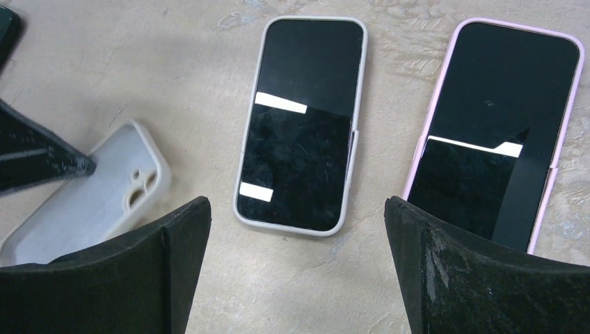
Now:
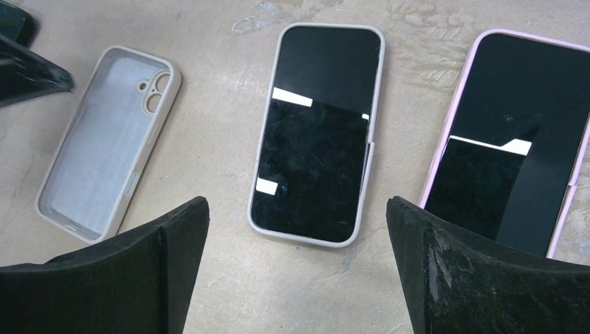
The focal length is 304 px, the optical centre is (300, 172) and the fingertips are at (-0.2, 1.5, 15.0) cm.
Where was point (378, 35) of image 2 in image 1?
[360, 27]
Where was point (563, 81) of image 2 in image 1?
[542, 67]
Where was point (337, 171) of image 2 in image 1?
[322, 160]
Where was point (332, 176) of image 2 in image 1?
[317, 165]
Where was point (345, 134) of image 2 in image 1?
[329, 124]
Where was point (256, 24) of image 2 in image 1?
[242, 19]
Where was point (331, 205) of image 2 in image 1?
[317, 194]
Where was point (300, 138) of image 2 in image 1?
[285, 129]
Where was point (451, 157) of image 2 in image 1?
[434, 144]
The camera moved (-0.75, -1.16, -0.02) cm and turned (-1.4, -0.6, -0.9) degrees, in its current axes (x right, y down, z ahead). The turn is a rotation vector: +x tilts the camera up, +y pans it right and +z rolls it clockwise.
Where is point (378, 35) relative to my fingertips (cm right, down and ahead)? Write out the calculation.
Match in image 1: (360, 27)
Lens distortion: small
Without the rotation = (360, 27) rotated by (1.4, 0.6, 0.9) degrees = (366, 18)
Shift in y = 18 − 35 = -17 px
Pixels from centre = 18 − 172 = -154 px
Depth = (focal length × move down − pixels from centre × move ahead) / shift = (304 × (-1.16) − (-154) × (-0.02)) / (-17) = (-352.64 − 3.08) / (-17) = -355.72 / (-17) = 20.9 cm
Right of the camera = (x − centre x) × depth / focal length = (378 − 300) × 20.9 / 304 = 5.4 cm
Down from the camera = (y − centre y) × depth / focal length = (35 − 172) × 20.9 / 304 = -9.4 cm
Offset = (right, down, depth) − fingertips = (5.4, -9.4, 20.9) − (-0.2, 1.5, 15.0) = (5.6, -10.9, 5.9) cm
Would closing now pinch that exact spot? no
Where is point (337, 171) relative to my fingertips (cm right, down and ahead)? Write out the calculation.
Match in image 1: (322, 160)
Lens distortion: small
Without the rotation = (322, 160) rotated by (1.4, 0.6, 0.9) degrees = (325, 153)
Shift in y = 153 − 171 = -18 px
Pixels from centre = 153 − 172 = -19 px
Depth = (focal length × move down − pixels from centre × move ahead) / shift = (304 × (-1.16) − (-19) × (-0.02)) / (-18) = (-352.64 − 0.38) / (-18) = -353.02 / (-18) = 19.6 cm
Right of the camera = (x − centre x) × depth / focal length = (337 − 300) × 19.6 / 304 = 2.4 cm
Down from the camera = (y − centre y) × depth / focal length = (171 − 172) × 19.6 / 304 = -0.1 cm
Offset = (right, down, depth) − fingertips = (2.4, -0.1, 19.6) − (-0.2, 1.5, 15.0) = (2.6, -1.6, 4.6) cm
Would closing now pinch that exact spot? no
